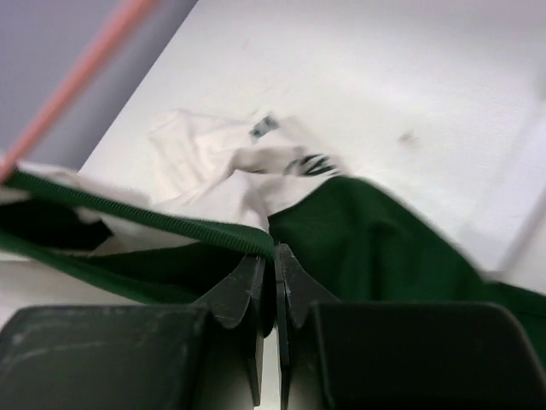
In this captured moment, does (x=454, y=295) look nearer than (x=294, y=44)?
Yes

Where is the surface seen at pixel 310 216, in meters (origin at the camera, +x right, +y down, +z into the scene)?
(0.031, 0.010, 0.257)

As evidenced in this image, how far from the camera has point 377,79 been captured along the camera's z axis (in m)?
0.355

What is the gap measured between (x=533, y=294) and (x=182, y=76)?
516mm

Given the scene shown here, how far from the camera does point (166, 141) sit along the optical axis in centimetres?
47.8

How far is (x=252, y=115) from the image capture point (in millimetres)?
423

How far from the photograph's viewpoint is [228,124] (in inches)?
16.96

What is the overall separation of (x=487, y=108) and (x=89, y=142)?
1.974 ft

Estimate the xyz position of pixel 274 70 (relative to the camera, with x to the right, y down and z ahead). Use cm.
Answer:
(0.6, -17.3, 43.7)

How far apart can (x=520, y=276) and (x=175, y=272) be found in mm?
233

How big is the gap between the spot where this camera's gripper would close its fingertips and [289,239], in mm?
101

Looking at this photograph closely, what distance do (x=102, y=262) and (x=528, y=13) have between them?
0.401 metres

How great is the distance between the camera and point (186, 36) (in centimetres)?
58.0

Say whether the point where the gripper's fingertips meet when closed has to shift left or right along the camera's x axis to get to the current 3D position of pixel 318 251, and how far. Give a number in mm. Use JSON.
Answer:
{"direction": "right", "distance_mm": 34}

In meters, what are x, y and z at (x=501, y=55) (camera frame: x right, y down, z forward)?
(0.209, -0.134, 0.301)

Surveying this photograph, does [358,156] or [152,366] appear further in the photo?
[358,156]

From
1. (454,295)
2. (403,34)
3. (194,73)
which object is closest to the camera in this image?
(454,295)

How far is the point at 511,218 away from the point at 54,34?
0.626m

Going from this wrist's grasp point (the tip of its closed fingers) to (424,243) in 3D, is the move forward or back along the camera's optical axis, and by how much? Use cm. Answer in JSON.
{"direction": "forward", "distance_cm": 7.5}

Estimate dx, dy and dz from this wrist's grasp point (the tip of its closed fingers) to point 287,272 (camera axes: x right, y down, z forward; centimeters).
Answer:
(0.5, 0.0, -4.5)

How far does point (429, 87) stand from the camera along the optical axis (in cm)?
32.2

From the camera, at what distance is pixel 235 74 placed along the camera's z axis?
1.553 feet

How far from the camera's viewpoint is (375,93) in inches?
13.74

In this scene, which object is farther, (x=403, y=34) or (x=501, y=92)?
(x=403, y=34)

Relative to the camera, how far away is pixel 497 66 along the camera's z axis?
0.298 meters

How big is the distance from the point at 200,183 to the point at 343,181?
209 mm

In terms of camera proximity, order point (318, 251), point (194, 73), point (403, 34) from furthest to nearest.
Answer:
point (194, 73), point (403, 34), point (318, 251)
